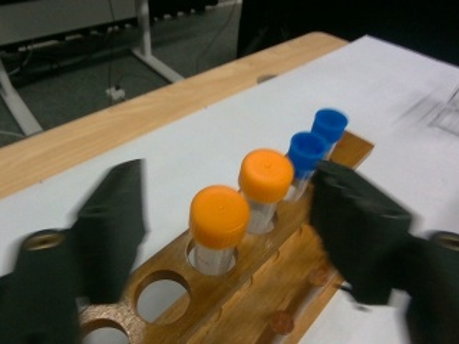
1. Before I do anything, I need to know how wide the orange cap @ (218,218) is. Report lengths in cm. Roughly is fine. Reply in plain English.
It measures about 2 cm.
